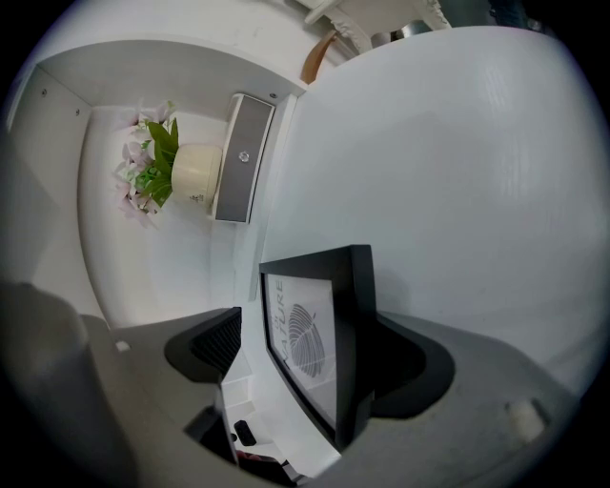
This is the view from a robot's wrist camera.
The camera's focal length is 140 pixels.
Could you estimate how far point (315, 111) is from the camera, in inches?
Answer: roughly 6.2 in
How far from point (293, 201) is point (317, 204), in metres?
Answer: roughly 0.048 m
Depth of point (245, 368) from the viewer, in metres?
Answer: roughly 0.342 m
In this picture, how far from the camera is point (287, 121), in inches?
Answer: roughly 7.6 in
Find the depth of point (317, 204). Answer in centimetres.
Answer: roughly 15.4 cm
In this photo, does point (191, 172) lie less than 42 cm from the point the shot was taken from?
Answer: yep
